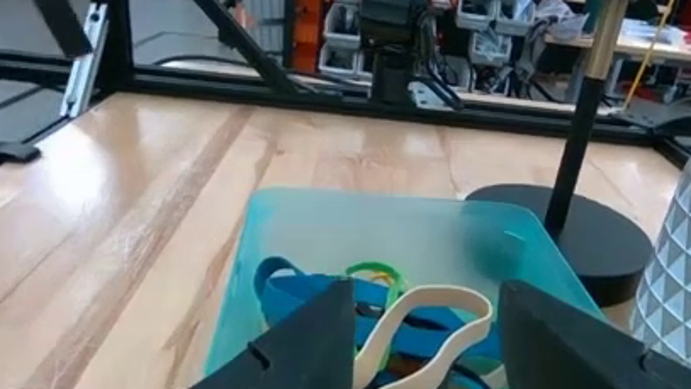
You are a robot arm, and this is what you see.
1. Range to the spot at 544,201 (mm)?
Close to 473 millimeters.
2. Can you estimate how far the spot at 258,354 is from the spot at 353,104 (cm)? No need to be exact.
Approximately 67 centimeters.
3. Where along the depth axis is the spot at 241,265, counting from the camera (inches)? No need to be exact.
About 12 inches from the camera.
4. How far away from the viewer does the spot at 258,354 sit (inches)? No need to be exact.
The depth is 3 inches.
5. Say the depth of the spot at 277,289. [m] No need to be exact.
Approximately 0.31 meters.
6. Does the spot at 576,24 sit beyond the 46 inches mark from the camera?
Yep
